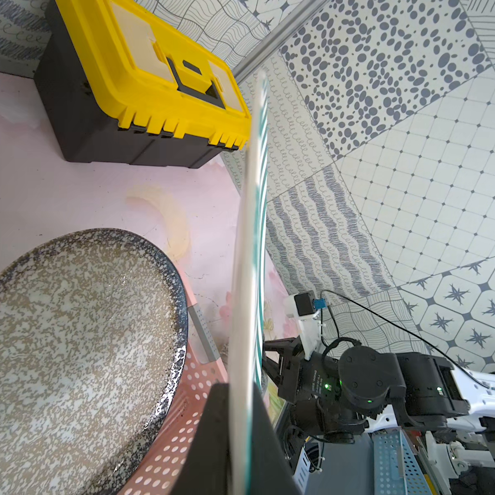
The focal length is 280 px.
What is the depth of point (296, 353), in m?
0.459
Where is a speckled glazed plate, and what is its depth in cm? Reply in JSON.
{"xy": [44, 397], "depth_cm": 24.8}
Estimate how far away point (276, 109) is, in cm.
78.8
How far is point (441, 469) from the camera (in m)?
1.100
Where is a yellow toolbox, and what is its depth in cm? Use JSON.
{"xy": [144, 102], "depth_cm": 35.6}
